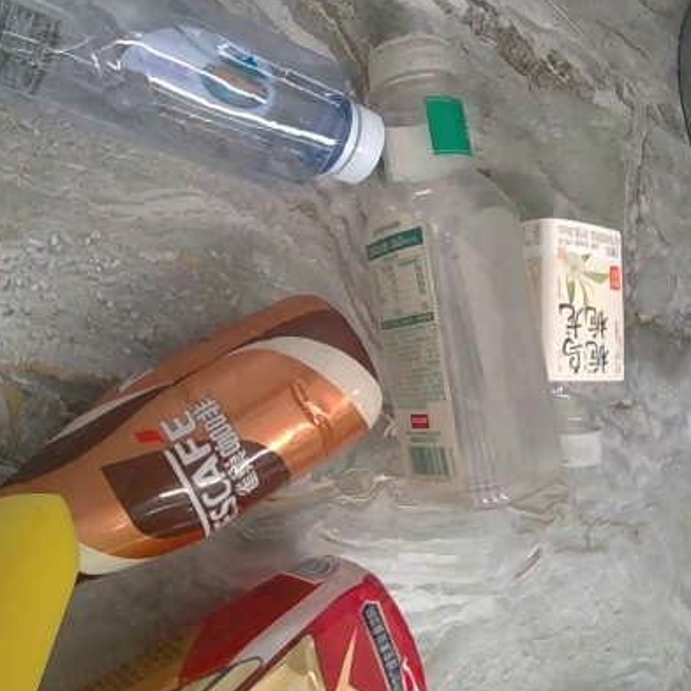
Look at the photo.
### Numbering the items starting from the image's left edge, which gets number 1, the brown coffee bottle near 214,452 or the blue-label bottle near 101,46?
the blue-label bottle

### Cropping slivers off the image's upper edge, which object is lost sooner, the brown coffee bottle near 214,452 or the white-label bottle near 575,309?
the white-label bottle

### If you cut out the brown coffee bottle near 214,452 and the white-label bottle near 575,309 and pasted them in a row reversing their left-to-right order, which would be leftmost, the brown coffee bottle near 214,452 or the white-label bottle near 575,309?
the white-label bottle

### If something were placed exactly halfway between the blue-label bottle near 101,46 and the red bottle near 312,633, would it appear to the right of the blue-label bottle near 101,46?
yes

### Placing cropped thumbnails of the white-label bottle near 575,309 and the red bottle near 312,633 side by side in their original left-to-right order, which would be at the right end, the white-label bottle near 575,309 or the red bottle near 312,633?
the white-label bottle

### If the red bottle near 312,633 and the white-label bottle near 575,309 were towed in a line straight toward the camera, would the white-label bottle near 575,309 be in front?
no

